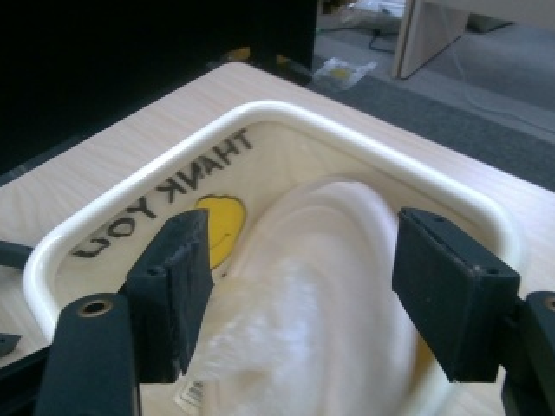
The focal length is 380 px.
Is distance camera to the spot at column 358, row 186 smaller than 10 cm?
nope

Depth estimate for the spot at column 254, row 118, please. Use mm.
about 213 mm

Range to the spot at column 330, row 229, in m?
about 0.204 m

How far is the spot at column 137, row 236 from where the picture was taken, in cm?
about 19.7 cm

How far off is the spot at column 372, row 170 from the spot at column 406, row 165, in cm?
about 2.0 cm

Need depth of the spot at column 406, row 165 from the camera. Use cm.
about 17.4 cm

